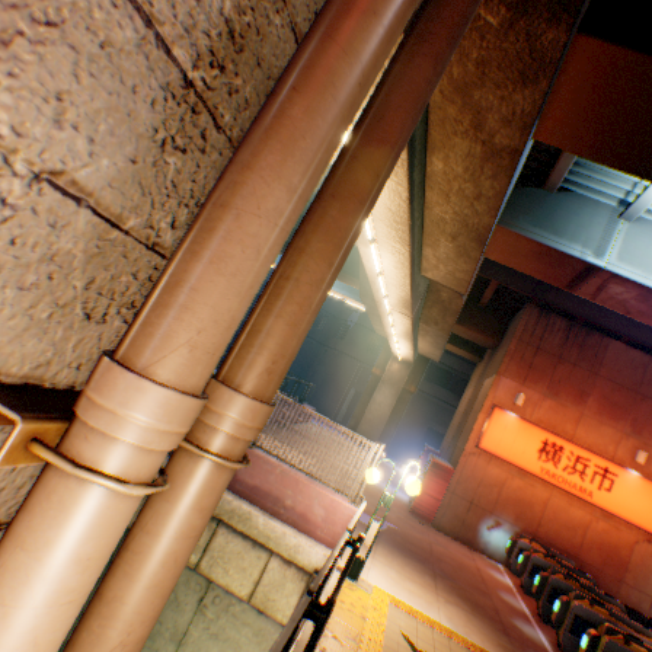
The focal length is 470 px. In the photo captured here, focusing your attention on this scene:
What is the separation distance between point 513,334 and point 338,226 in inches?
670

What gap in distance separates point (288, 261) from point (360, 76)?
640 millimetres

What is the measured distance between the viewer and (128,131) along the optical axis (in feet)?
3.48

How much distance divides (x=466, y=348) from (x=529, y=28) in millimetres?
22798

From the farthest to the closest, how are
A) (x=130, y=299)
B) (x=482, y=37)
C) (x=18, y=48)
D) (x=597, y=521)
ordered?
(x=597, y=521) → (x=482, y=37) → (x=130, y=299) → (x=18, y=48)

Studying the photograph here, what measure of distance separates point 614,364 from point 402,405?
1596cm

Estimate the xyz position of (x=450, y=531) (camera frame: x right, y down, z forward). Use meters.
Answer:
(4.36, 7.07, 16.09)

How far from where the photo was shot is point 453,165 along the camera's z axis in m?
7.18

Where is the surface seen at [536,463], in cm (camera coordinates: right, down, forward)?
(736, 476, 1578)

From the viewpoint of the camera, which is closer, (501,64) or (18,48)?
(18,48)

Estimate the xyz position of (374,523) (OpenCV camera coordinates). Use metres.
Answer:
(0.92, 3.52, 8.52)

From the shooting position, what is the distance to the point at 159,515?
1.47 m

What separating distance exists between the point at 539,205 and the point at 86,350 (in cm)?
1069

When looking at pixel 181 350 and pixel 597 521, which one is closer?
pixel 181 350

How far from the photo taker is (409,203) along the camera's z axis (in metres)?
7.82

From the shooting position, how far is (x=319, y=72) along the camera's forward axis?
106 centimetres

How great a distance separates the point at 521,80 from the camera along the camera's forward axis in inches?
192

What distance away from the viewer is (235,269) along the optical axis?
3.37 feet

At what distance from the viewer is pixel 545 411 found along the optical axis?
16.2m

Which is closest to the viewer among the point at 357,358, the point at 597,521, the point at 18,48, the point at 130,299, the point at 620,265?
the point at 18,48

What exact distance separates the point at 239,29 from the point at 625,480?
18.4 m

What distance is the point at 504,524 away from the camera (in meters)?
15.8

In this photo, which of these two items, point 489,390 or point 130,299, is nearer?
point 130,299
